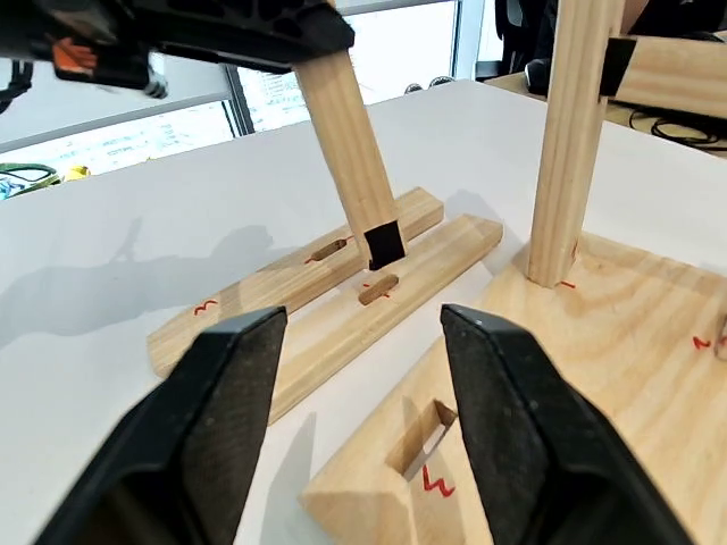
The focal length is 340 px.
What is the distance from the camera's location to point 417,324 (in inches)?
8.96

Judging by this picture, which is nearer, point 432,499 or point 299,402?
point 432,499

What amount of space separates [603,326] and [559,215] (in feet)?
0.206

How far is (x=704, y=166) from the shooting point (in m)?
0.328

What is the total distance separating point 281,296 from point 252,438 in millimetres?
161

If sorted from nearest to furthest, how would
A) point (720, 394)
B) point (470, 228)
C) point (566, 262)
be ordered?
point (720, 394)
point (566, 262)
point (470, 228)

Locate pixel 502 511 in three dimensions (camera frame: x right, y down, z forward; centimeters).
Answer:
(2.7, 4.2, 6.7)

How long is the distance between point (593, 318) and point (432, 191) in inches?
7.98

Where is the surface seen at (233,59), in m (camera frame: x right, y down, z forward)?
(-0.050, -0.091, 0.134)

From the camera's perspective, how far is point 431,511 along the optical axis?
0.129 metres

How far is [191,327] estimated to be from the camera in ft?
0.725

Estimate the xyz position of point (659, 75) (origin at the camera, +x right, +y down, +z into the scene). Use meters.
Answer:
(0.124, -0.092, 0.142)

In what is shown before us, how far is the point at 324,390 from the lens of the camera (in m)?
0.197

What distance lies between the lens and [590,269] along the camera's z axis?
0.212 metres

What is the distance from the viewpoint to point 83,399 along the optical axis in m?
0.210

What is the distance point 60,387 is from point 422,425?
0.227 metres

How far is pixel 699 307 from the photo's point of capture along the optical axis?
0.598 ft

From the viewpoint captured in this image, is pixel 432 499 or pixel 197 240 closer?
pixel 432 499

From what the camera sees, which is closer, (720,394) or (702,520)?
(702,520)

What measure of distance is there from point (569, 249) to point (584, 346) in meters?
0.058

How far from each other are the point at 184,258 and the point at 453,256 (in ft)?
0.753

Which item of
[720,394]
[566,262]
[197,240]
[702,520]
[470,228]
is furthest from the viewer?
[197,240]

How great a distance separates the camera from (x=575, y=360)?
169mm
